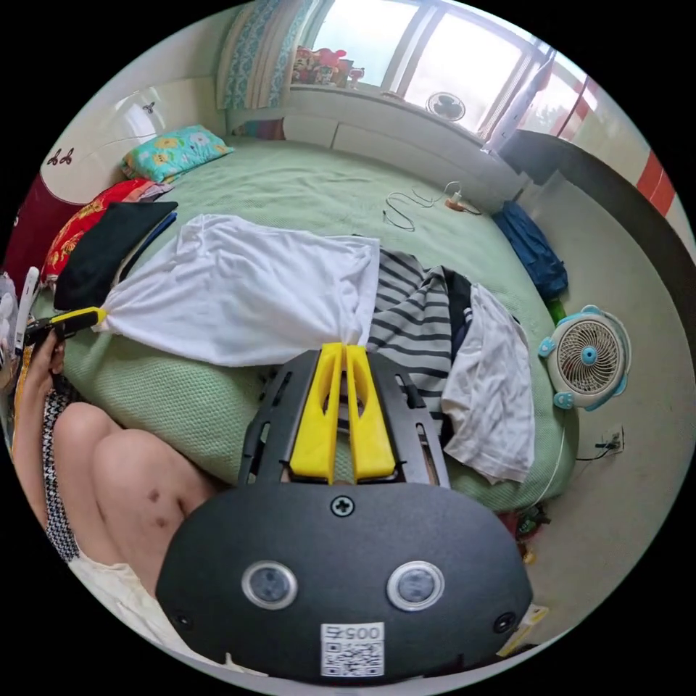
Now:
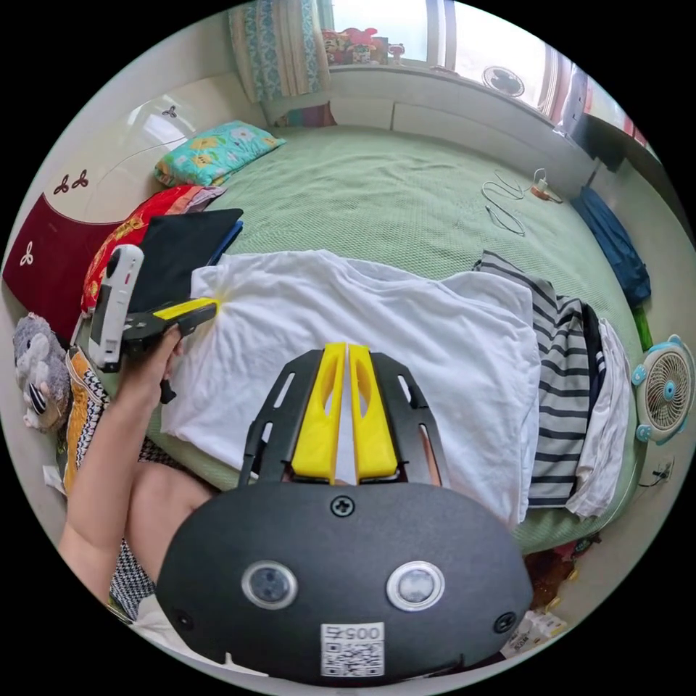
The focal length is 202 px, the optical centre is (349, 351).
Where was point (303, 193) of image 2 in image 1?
[228, 194]
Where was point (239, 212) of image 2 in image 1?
[175, 205]
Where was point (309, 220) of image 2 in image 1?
[225, 215]
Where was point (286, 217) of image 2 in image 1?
[209, 212]
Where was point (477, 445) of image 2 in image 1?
hidden
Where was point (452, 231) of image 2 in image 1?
[336, 224]
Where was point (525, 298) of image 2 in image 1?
[372, 260]
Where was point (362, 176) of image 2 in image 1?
[280, 184]
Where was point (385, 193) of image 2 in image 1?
[292, 197]
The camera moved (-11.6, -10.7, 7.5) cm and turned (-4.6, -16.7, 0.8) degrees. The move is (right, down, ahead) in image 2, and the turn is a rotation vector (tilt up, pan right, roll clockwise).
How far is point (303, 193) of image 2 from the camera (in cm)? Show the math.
Match in image 1: (228, 194)
Lens distortion: too large to triangulate
Estimated depth ≈ 39.5 cm
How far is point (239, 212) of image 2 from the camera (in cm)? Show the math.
Match in image 1: (175, 205)
Lens distortion: too large to triangulate
Estimated depth ≈ 31.8 cm
